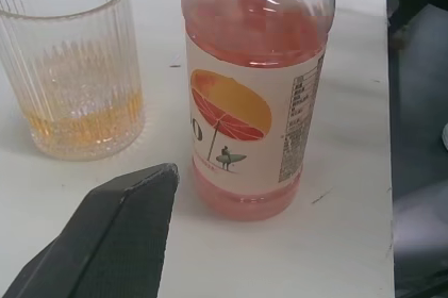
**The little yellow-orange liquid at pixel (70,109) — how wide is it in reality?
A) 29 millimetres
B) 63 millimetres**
B)

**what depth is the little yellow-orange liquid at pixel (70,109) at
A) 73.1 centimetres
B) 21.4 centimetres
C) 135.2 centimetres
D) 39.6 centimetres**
B)

